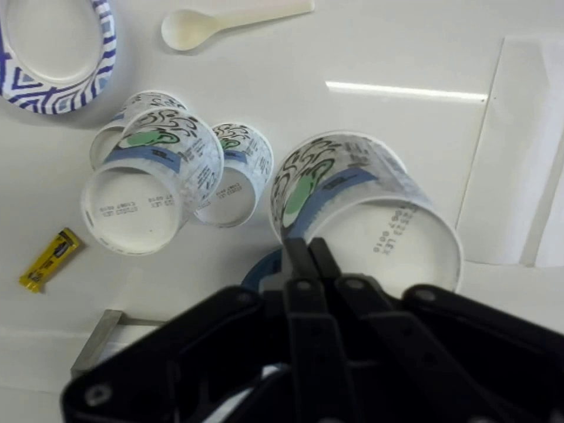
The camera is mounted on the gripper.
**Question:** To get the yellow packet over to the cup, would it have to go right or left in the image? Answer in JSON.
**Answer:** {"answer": "right"}

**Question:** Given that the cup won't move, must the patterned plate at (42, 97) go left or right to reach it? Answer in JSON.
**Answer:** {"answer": "right"}

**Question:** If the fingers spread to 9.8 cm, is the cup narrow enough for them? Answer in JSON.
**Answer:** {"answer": true}

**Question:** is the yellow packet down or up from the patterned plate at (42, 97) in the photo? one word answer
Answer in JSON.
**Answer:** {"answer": "down"}

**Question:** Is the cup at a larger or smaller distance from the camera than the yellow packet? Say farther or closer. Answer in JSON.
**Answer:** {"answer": "closer"}

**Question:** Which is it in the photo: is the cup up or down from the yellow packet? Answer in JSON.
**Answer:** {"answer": "up"}

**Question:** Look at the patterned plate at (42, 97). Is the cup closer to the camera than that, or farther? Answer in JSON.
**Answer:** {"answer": "closer"}

